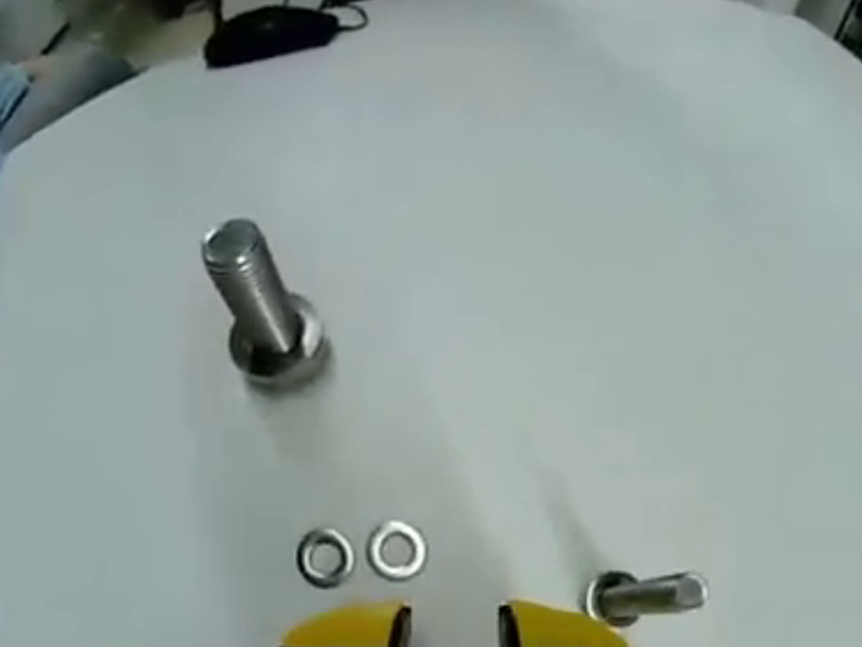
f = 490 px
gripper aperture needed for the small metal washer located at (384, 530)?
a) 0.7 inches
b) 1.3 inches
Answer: a
